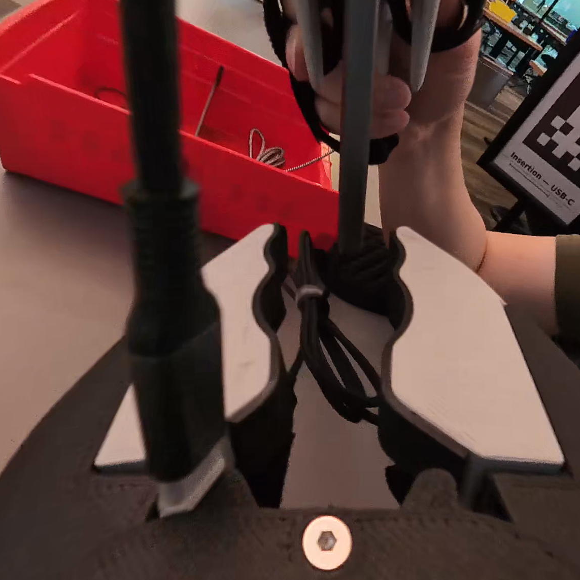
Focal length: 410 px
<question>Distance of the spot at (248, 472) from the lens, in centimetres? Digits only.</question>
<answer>28.6</answer>
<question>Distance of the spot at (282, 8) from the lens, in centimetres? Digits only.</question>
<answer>15.6</answer>
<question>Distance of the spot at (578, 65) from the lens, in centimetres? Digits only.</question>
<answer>61.4</answer>
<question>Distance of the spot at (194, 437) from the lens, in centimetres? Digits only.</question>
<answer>6.8</answer>
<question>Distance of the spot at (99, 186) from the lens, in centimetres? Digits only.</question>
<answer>36.7</answer>
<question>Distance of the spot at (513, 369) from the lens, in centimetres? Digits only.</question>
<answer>7.4</answer>
